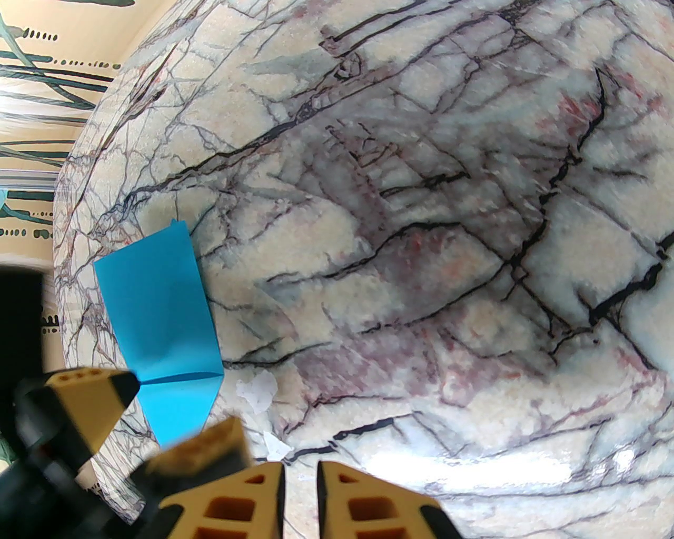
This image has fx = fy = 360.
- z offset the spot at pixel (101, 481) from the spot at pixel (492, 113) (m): 0.401
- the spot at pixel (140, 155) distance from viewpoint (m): 0.284
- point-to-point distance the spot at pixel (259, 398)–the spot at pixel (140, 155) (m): 0.236
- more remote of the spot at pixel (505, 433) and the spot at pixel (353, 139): spot at pixel (353, 139)
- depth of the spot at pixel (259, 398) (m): 0.192
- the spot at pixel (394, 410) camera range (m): 0.140
